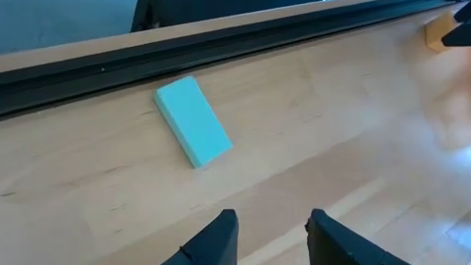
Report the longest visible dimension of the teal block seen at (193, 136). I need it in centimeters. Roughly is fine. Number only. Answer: 6
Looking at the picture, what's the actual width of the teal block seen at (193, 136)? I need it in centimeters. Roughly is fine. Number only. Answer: 3
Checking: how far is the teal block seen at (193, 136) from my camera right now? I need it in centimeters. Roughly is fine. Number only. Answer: 22
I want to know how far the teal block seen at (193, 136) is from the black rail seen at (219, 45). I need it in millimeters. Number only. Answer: 74
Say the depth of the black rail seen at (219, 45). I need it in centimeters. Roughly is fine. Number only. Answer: 24
